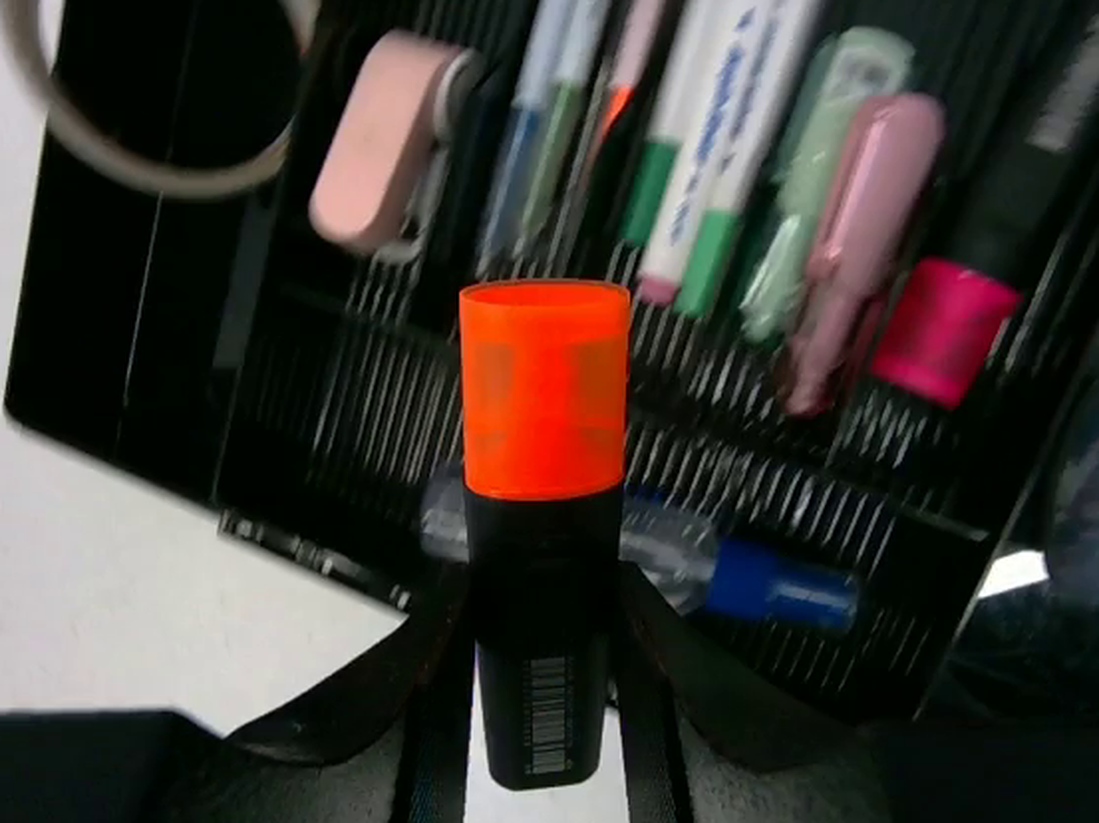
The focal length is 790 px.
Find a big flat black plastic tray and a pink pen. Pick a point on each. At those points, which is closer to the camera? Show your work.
Big flat black plastic tray: pixel (114, 332), depth: about 28.5 cm
Pink pen: pixel (863, 243), depth: about 20.7 cm
Compare the depths: 20.7 < 28.5
Closer to the camera: pink pen
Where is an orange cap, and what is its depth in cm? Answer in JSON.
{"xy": [541, 482], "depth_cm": 12.0}
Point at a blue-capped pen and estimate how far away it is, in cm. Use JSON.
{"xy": [762, 583], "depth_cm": 21.9}
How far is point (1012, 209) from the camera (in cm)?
20.1
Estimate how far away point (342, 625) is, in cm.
29.6
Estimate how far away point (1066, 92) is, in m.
0.19
